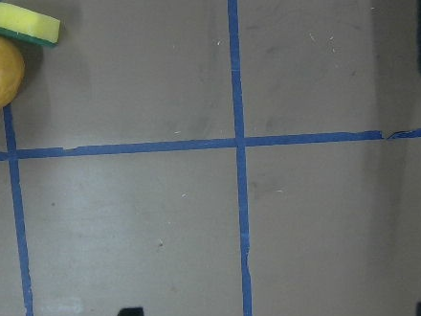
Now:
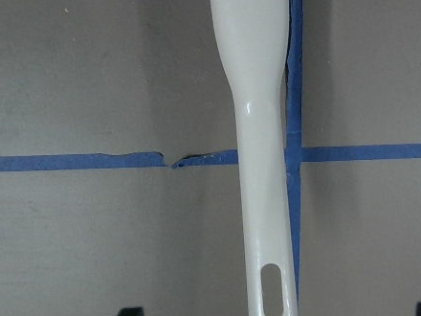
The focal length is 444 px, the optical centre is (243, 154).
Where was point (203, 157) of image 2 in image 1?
[405, 133]
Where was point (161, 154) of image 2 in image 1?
[380, 132]
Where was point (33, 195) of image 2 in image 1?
[304, 158]
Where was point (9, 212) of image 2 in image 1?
[289, 169]
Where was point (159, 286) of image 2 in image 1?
[374, 218]
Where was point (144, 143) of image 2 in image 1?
[371, 125]
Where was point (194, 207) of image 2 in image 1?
[398, 164]
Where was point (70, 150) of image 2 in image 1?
[328, 130]
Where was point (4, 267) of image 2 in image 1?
[281, 206]
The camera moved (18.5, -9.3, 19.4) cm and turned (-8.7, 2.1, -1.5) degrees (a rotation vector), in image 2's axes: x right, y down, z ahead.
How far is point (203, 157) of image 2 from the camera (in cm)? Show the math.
Same point in image 1: (405, 133)
Lens distortion: small
Without the rotation = (405, 133) rotated by (8.7, -2.1, 1.5) degrees = (391, 69)
Parallax in x = 391 - 203 = 188 px
Pixels from centre = 391 - 243 = 148 px
Depth = (focal length · move right - pixels from centre · move ahead) / parallax = (444 · 18.5 - 148 · 19.4) / 188 = (8214 - 2871.2) / 188 = 5342.8 / 188 = 28.4 cm
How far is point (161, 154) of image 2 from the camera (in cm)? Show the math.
Same point in image 1: (380, 132)
Lens distortion: small
Without the rotation = (380, 132) rotated by (8.7, -2.1, 1.5) degrees = (366, 67)
Parallax in x = 366 - 161 = 205 px
Pixels from centre = 366 - 243 = 123 px
Depth = (focal length · move right - pixels from centre · move ahead) / parallax = (444 · 18.5 - 123 · 19.4) / 205 = (8214 - 2386.2) / 205 = 5827.8 / 205 = 28.4 cm
